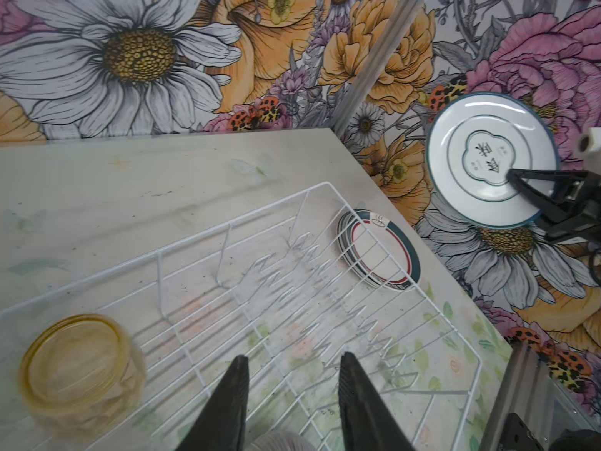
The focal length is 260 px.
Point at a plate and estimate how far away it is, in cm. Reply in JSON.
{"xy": [487, 137], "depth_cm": 36.3}
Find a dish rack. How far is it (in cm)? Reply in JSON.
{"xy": [254, 289], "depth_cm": 40.0}
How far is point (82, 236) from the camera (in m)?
0.341
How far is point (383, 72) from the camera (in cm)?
71.3
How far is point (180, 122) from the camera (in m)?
0.530
